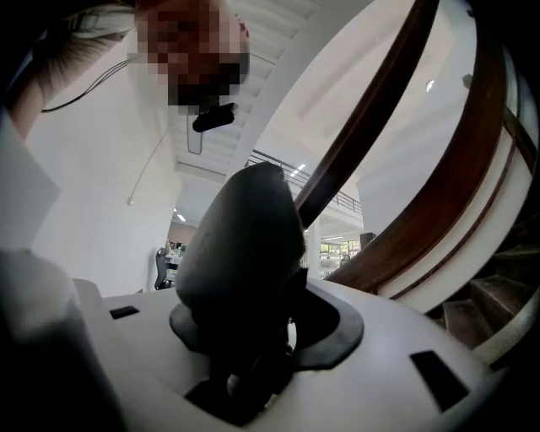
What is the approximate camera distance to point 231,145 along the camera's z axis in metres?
1.950

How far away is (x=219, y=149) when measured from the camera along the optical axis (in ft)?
6.716

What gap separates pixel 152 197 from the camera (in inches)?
65.65

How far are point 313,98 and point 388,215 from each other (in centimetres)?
336.7

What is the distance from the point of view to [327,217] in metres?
4.068

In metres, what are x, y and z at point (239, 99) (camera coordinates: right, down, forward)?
(-0.371, -1.368, 1.204)

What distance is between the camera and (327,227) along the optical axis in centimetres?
474.3

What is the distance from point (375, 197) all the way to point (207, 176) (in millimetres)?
3050

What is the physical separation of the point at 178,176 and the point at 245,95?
8.421 ft

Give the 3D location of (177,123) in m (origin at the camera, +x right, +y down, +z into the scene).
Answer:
(-1.447, -1.402, 1.486)

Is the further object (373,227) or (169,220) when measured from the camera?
(169,220)

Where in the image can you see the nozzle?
(240, 245)

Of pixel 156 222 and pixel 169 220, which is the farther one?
pixel 169 220

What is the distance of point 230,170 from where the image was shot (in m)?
2.355

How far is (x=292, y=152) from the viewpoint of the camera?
4127mm

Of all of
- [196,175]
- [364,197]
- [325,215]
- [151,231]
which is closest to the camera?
[364,197]

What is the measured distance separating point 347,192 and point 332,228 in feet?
5.767

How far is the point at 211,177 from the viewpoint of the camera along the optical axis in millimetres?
2650
